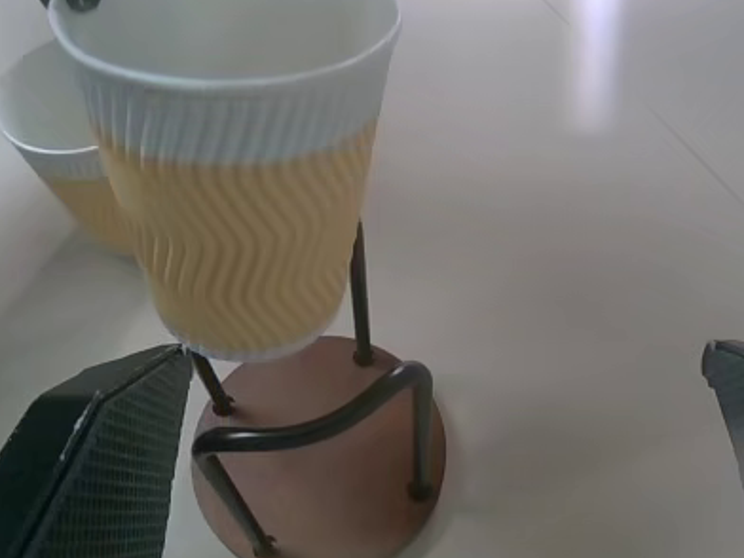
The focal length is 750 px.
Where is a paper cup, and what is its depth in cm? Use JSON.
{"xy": [279, 18], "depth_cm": 19.1}
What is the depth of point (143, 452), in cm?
8.5
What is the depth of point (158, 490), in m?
0.090
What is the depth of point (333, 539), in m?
0.288
